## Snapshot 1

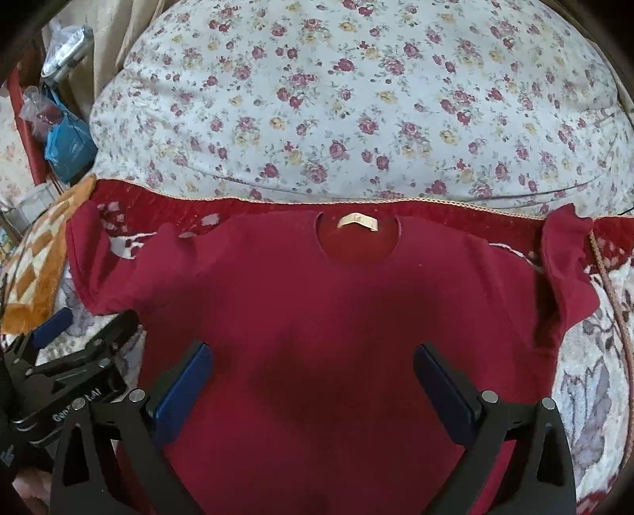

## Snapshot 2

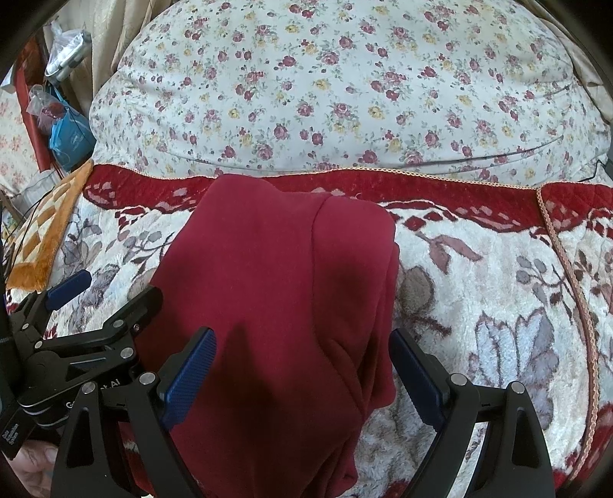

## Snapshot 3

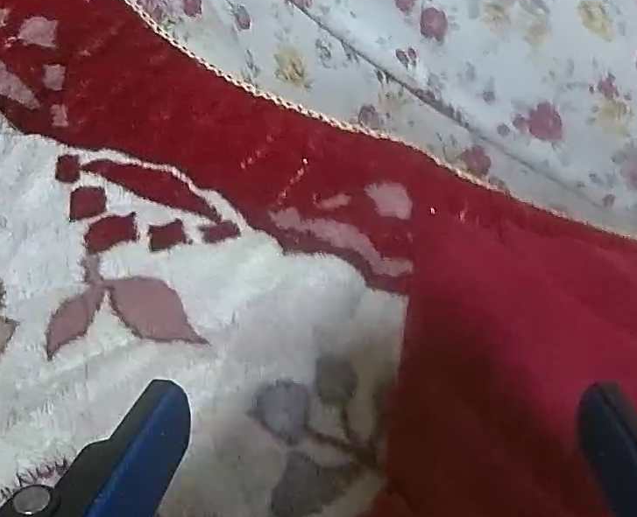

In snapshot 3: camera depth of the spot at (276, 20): 341 mm
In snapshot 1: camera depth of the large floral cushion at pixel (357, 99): 287 mm
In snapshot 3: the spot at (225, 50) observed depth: 358 mm
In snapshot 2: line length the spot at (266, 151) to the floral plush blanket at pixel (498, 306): 417 mm
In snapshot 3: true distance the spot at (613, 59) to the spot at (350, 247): 215 mm
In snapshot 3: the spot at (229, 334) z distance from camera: 220 mm
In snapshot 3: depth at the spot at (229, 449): 174 mm
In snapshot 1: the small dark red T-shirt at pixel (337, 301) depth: 216 mm
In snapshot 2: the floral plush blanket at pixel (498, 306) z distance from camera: 164 mm
